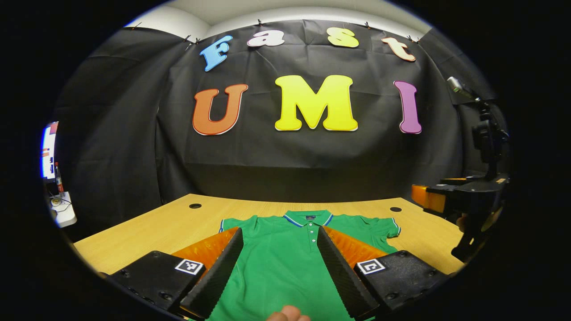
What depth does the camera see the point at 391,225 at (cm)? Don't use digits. Thirty-two centimetres
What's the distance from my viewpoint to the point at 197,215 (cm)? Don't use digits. Forty-two centimetres
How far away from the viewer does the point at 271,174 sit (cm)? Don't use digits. Fifty-eight centimetres
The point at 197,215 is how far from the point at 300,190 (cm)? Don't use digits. Forty-two centimetres
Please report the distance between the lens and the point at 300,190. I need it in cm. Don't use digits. Fifty-eight centimetres
